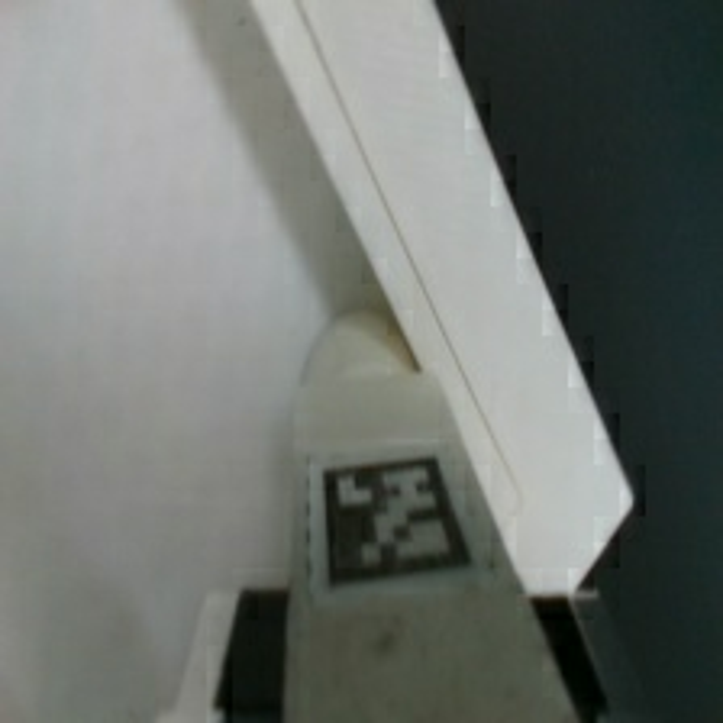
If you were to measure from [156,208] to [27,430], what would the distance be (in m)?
0.05

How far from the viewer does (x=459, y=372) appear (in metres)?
0.11

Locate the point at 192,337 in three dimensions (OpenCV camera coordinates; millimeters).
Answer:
(-45, -3, 132)

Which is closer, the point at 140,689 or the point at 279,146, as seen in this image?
the point at 279,146

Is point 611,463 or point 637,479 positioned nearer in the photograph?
point 611,463

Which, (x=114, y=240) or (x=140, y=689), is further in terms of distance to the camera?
(x=140, y=689)

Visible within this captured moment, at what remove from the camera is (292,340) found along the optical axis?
0.441ft

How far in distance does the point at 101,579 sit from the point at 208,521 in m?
0.03

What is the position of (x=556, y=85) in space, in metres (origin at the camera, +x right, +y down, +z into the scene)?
(0.049, -0.039, 0.131)

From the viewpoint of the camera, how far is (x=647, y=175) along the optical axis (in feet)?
0.45

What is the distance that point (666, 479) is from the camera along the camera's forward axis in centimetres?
15.3

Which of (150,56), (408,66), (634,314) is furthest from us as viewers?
(634,314)

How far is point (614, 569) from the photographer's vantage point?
0.16 m

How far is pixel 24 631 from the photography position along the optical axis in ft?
0.47

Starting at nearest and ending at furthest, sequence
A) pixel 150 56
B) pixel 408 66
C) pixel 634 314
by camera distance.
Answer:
pixel 408 66, pixel 150 56, pixel 634 314

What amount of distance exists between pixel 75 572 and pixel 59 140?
0.215 ft

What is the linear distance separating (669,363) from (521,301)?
66 millimetres

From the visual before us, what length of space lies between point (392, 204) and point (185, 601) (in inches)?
3.54

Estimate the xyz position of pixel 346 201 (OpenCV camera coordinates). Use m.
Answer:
(-0.004, -0.017, 0.103)

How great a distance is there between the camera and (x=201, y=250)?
0.420 ft

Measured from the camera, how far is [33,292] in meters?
0.13

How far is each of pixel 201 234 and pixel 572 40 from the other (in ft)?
0.32

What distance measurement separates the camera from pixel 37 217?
0.405ft
